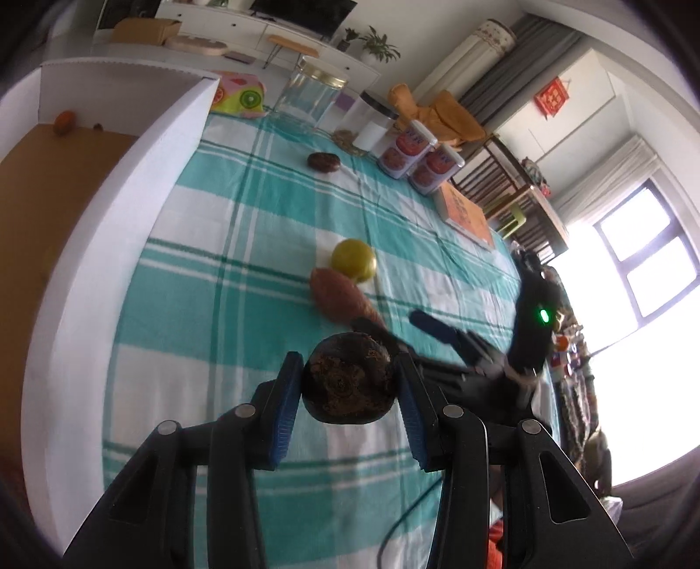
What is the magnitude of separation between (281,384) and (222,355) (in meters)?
0.127

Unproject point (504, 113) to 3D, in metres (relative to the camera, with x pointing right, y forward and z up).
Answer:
(1.412, 1.732, 1.581)

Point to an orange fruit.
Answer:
[64, 123]

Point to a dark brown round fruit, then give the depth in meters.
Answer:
(350, 379), 0.107 meters

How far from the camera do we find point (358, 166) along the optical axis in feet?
1.471

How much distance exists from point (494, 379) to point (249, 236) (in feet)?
0.847

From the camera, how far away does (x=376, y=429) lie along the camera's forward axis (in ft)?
0.768

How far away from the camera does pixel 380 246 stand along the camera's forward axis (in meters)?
0.370

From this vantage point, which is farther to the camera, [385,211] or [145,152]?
[385,211]

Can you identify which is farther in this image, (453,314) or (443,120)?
(443,120)

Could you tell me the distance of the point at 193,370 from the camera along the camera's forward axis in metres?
0.173

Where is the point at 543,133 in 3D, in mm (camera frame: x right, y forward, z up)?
(1966, 1817, 1560)

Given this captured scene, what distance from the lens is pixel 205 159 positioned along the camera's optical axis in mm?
267

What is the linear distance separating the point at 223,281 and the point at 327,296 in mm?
95

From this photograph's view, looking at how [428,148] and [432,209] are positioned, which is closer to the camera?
[428,148]

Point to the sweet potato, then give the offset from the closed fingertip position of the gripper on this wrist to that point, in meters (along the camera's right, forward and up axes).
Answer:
[341,293], offset (-0.004, 0.115, 0.031)

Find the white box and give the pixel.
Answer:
(131, 184)

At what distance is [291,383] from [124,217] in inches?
6.08

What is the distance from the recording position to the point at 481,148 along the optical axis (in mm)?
1963

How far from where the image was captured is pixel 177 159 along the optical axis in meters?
0.207

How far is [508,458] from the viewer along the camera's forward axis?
6.1 cm
